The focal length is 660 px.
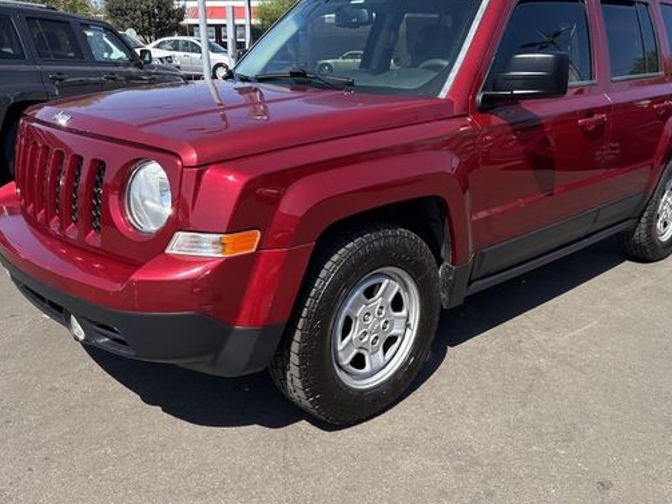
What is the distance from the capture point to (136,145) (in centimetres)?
235

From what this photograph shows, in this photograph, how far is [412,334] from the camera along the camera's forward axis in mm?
2998

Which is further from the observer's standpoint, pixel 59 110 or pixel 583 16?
pixel 583 16

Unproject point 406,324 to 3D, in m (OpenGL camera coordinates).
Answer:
(0.32, -0.33, -2.99)

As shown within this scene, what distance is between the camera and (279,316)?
2383 mm

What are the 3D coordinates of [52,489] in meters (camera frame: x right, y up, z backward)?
(-1.05, -0.89, -2.49)

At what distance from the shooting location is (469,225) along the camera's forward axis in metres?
3.04

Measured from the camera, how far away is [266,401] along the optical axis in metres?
3.10

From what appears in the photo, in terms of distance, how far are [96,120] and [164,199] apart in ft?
1.77

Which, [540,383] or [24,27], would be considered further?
[24,27]

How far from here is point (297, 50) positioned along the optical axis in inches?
147

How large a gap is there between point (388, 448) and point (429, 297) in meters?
0.69

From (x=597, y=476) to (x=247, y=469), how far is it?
54.5 inches

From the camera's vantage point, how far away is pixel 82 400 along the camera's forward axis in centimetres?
308

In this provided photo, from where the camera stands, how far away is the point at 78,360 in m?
3.44

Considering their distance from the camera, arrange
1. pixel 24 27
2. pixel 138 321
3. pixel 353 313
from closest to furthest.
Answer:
pixel 138 321 → pixel 353 313 → pixel 24 27

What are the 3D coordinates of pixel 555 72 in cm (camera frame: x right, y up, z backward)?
(95, 78, -280)

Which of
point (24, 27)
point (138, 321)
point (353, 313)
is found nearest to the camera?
point (138, 321)

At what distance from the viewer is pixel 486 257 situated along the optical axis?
10.7ft

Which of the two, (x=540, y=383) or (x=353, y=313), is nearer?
(x=353, y=313)

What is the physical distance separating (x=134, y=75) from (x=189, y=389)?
20.4 feet

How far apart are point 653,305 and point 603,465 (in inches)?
79.7

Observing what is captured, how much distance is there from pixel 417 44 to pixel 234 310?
1742mm
